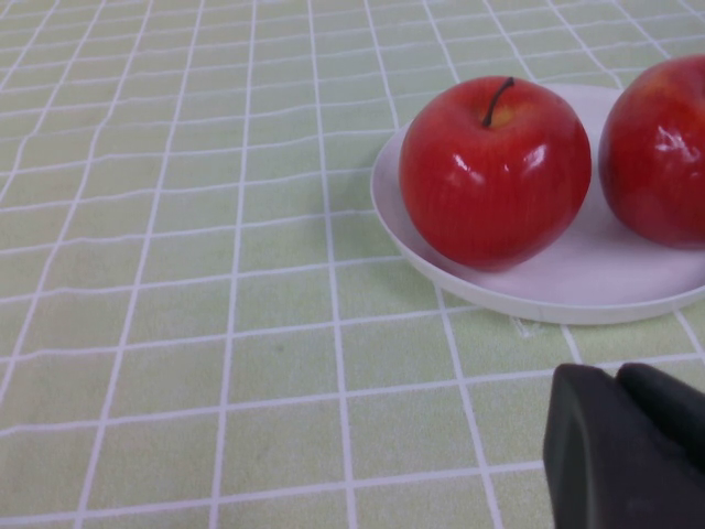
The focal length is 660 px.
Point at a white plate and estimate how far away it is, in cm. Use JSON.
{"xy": [600, 274], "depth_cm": 30.1}
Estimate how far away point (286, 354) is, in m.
0.288
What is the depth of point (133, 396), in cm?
28.0
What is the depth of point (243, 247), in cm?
34.5
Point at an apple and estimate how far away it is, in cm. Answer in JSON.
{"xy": [496, 162], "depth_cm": 26.1}
